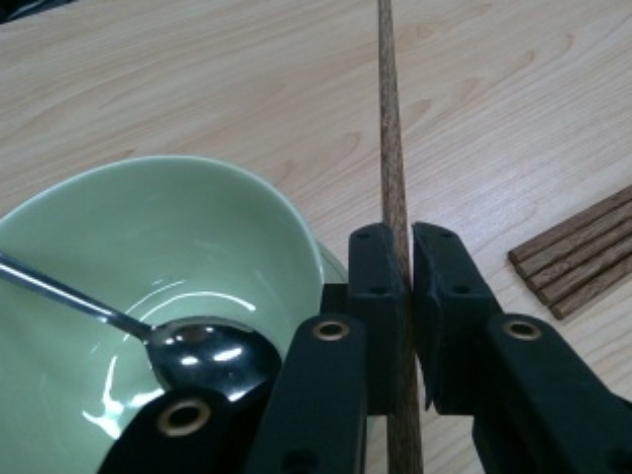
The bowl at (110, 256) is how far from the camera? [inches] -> 6.9
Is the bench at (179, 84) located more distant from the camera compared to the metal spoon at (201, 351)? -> yes
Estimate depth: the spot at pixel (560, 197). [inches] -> 8.4
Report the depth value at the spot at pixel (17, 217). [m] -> 0.154
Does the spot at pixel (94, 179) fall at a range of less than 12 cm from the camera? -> no
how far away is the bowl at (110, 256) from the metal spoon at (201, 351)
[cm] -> 5.4
